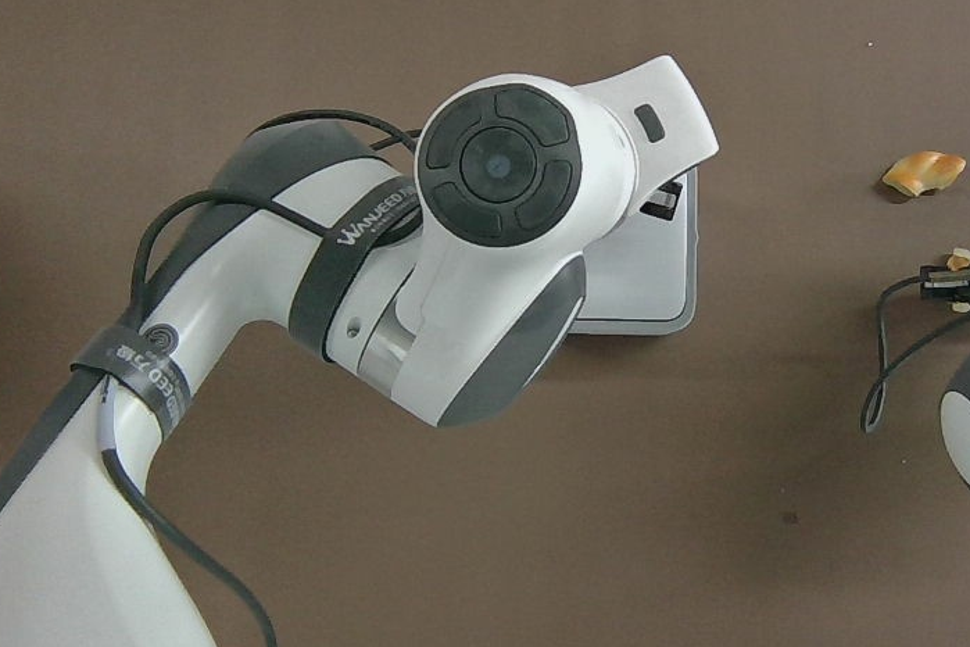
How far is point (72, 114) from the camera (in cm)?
89.1
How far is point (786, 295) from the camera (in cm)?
87.9
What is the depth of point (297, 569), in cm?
83.8
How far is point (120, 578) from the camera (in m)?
0.35
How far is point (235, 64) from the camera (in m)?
0.89
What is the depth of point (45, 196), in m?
0.89
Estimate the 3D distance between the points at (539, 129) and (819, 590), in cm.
60.1
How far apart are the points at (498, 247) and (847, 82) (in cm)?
58.0
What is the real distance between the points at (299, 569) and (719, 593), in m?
0.37
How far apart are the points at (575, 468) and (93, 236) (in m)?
0.49
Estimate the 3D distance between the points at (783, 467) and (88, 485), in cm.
60.7
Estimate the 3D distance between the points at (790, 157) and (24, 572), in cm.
69.3
